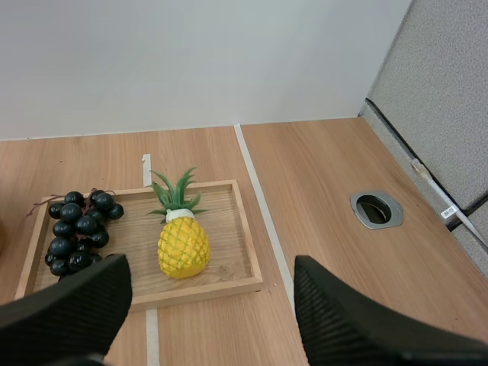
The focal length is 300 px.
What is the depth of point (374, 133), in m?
0.57
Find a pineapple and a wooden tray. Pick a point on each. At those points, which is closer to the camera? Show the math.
Pineapple: at (184, 249), depth: about 31.5 cm
Wooden tray: at (232, 272), depth: about 36.3 cm
Depths: 31.5 < 36.3
Closer: pineapple
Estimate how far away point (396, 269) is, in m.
0.39
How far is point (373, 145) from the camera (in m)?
0.55
